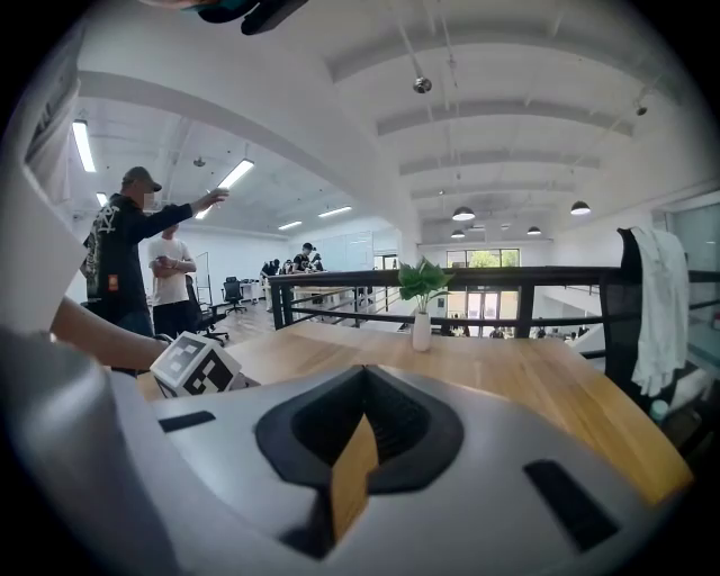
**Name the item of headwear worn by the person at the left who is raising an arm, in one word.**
Cap

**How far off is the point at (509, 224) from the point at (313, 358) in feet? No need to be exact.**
23

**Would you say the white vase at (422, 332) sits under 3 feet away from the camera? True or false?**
True.

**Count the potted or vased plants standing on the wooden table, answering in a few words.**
One plant

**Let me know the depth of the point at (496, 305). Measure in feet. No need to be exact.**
13

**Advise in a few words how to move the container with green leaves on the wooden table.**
Grip its body gently, keep upright

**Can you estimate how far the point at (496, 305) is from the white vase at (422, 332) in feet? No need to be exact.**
17

